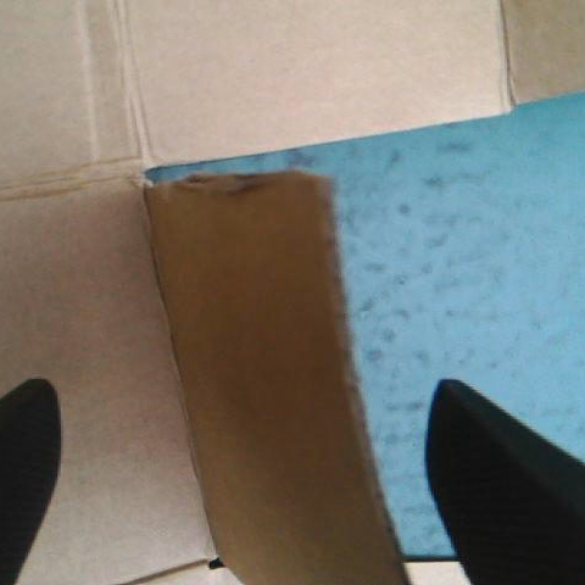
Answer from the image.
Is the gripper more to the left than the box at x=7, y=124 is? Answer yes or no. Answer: No.
